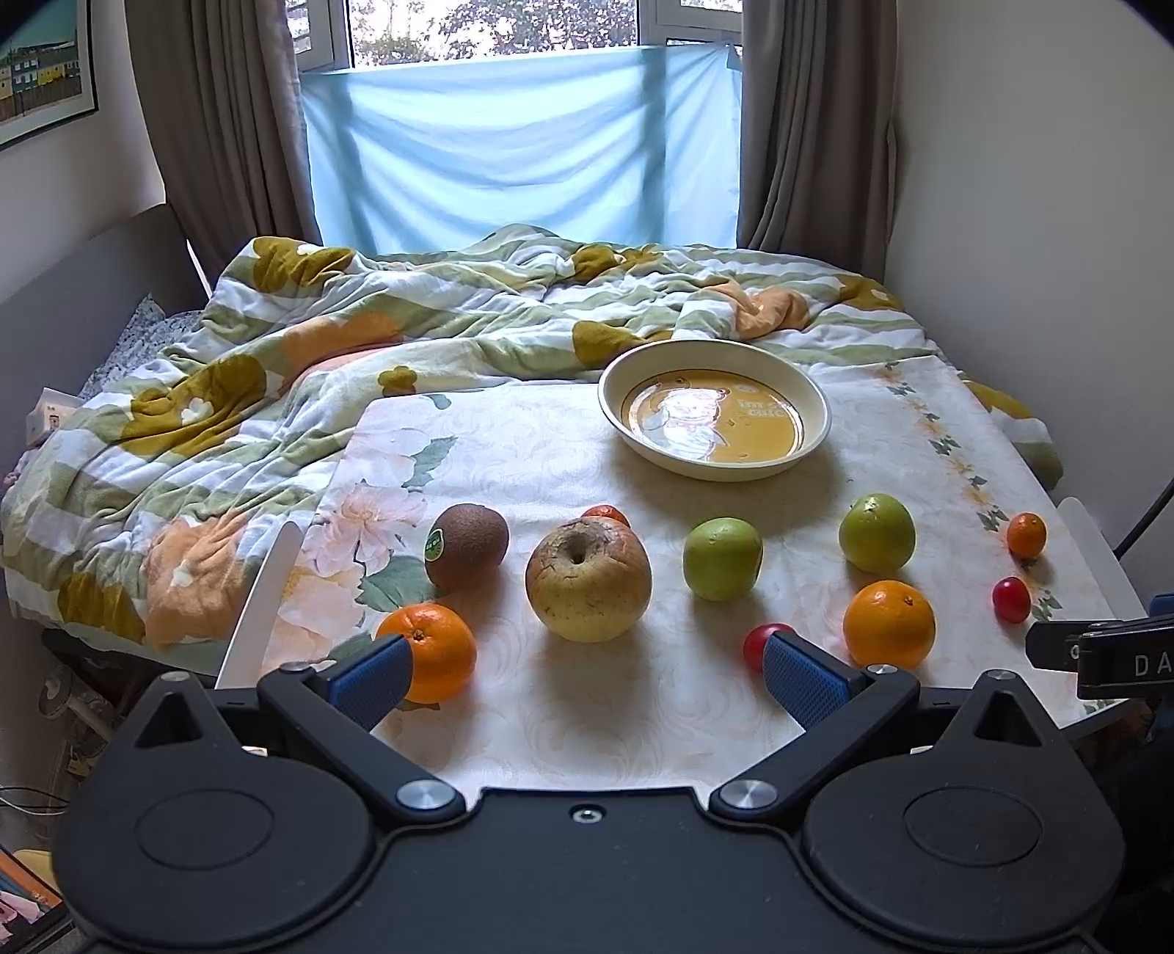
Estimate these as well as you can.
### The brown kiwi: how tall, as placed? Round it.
It's 4 centimeters tall.

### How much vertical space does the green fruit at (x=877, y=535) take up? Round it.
Its top is 5 centimeters up.

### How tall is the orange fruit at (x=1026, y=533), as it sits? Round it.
I'd say 3 centimeters.

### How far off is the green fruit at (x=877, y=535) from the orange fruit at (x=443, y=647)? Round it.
Roughly 27 centimeters in a straight line.

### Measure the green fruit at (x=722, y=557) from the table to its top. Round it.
It stands 5 centimeters high.

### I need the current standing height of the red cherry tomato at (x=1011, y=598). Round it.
It stands 2 centimeters high.

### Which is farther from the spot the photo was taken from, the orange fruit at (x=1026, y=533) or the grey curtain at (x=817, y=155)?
Looks like the grey curtain.

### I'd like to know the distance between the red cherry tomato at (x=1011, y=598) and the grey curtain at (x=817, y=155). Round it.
The distance is about 142 centimeters.

